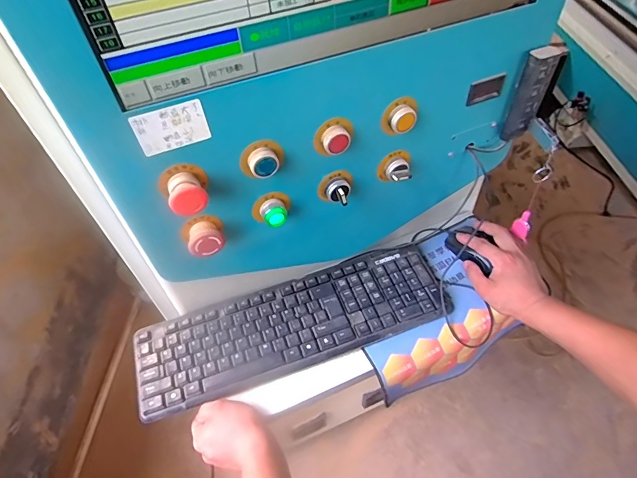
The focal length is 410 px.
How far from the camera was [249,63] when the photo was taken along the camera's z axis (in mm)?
344

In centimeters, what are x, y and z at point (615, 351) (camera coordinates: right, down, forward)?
(33.1, 12.6, 45.3)

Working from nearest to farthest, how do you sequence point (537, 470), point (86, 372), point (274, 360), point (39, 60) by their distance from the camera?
1. point (39, 60)
2. point (274, 360)
3. point (537, 470)
4. point (86, 372)

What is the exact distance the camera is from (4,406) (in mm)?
1273

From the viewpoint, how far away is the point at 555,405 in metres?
1.67

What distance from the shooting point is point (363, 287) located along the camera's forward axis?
1.996ft

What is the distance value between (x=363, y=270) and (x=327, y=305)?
83 millimetres

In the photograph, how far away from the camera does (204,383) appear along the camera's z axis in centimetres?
53.3

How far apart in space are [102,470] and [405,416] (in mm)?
1146

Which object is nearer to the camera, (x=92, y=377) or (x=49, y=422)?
(x=49, y=422)

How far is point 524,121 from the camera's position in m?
0.52

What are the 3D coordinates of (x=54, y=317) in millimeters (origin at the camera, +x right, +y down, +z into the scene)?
(-1053, 315, 1621)

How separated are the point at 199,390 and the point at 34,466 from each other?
1342 mm

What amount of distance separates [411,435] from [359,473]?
25.0cm

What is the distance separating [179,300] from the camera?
23.28 inches

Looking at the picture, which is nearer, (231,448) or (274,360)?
(231,448)

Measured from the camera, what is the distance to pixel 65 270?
5.404ft

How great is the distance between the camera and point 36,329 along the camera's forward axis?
58.64 inches

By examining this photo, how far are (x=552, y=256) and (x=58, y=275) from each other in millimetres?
2478

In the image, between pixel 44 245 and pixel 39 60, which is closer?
pixel 39 60

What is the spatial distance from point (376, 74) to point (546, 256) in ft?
7.33

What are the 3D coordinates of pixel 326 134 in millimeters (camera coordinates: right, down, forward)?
(8, -106, 416)

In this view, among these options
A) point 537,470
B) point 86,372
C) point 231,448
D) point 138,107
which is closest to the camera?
point 138,107
